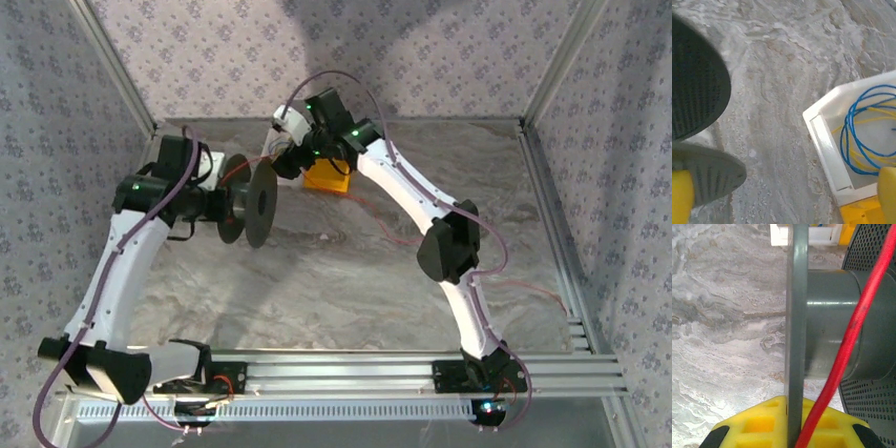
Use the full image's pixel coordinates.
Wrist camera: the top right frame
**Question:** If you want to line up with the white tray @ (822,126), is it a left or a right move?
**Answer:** right

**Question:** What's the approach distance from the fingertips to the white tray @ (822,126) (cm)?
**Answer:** 17.9

